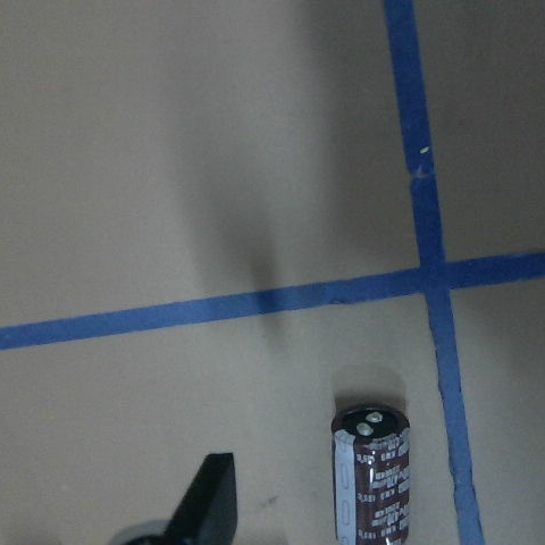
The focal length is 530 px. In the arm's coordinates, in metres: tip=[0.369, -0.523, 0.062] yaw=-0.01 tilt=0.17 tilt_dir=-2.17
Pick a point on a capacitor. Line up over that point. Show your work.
Capacitor: pixel (371, 471)
Where the gripper would land: (393, 378)
Gap right in the image ≈ -0.008 m
Gap up in the image ≈ -0.027 m
Image right, in the arm's axes = (cos(yaw), sin(yaw)) = (cos(-0.01), sin(-0.01)) = (1.000, -0.010)
Image up, in the arm's axes = (-sin(yaw), cos(yaw)) = (0.010, 1.000)
Move = gap right × image right + gap up × image up = -0.008 × (1.000, -0.010) + (-0.027) × (0.010, 1.000) = (-0.008, -0.027) m
Target = tip + move = (0.369, -0.523) + (-0.008, -0.027) = (0.361, -0.550) m
Length of the move = √((-0.008)² + (-0.027)²) = 0.028 m
Lined up already (within 0.02 m)? 0.028 ≥ 0.02, so no
